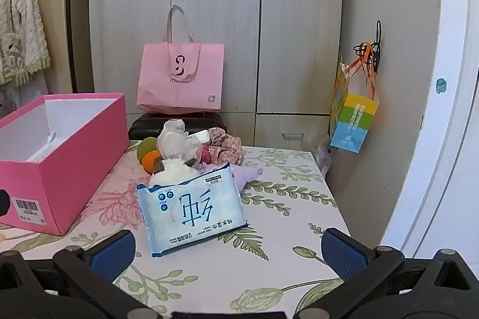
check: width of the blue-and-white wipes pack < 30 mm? No
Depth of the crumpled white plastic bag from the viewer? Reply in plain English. Its depth is about 415 mm.
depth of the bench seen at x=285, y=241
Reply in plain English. About 353 mm.
